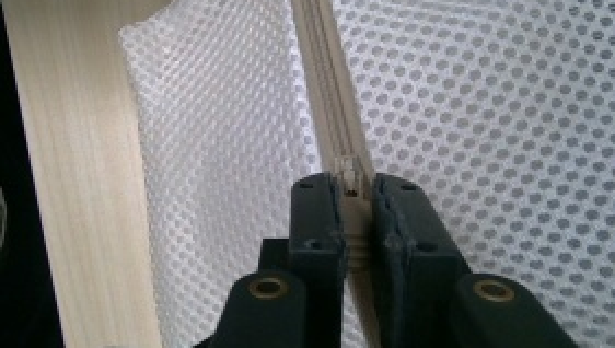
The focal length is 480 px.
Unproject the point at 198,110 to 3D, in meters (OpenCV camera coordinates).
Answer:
(-0.038, -0.022, 0.167)

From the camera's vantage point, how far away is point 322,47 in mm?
134

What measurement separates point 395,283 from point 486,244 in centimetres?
3.4

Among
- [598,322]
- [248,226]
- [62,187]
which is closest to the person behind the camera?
[598,322]

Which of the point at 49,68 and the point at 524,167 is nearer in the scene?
the point at 524,167

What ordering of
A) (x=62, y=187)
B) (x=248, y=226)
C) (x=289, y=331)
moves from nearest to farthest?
(x=289, y=331)
(x=248, y=226)
(x=62, y=187)

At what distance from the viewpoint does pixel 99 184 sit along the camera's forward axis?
0.651 ft

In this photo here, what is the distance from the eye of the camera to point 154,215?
177 millimetres

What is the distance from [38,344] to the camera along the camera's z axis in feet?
0.955

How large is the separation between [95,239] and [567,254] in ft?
0.559

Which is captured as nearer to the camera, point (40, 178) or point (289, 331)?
point (289, 331)

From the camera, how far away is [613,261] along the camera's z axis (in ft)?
0.312

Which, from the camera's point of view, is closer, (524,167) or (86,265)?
(524,167)

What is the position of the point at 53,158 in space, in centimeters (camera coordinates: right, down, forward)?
(-11.0, -0.7, 20.5)

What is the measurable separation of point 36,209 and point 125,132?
16.1cm

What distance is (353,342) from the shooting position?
109 mm

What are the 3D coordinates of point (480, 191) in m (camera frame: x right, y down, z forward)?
(0.038, 0.004, 0.105)

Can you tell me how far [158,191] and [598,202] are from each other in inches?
5.46

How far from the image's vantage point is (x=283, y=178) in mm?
136

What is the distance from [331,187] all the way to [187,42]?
0.334ft

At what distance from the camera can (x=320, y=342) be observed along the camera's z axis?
7.7cm

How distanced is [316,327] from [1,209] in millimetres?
317

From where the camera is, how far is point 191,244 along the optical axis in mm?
163
